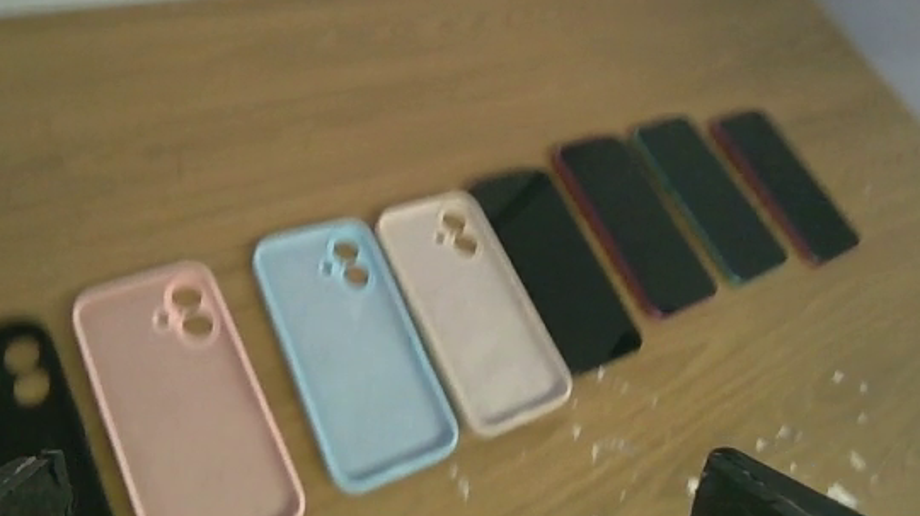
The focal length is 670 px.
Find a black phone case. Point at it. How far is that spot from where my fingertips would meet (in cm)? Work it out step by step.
Where the fingertips would meet: at (377, 495), depth ~ 9.5 cm
Black phone case: at (592, 329), depth ~ 43.5 cm
Ahead = object depth - fingertip depth = 43.5 - 9.5 = 34.0 cm
Right of the fingertips ~ 14.2 cm
Down from the fingertips ~ 1.4 cm
Total distance = sqrt(ahead**2 + right**2 + down**2) = sqrt(34.0**2 + 14.2**2 + 1.4**2) = 36.9 cm
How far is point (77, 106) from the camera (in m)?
0.411
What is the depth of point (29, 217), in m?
0.369
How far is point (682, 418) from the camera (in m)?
0.431
